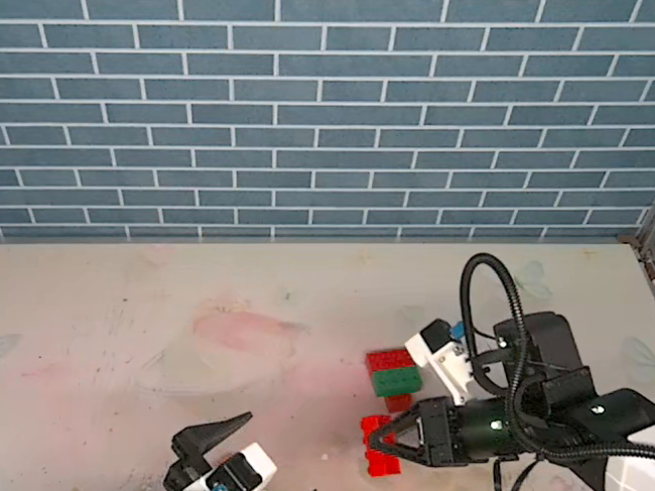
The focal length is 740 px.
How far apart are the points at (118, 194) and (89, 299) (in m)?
0.178
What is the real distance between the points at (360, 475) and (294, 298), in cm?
31.8
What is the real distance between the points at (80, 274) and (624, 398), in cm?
85.2
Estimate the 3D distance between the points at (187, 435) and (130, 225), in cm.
66.7
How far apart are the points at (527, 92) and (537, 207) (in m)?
0.238
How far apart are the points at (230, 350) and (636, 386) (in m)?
0.588
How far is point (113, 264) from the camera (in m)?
1.220
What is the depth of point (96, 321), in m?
1.134
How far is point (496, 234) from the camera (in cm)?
127.1
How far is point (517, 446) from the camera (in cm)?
69.0
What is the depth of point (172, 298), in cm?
116.0
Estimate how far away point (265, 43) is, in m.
0.992
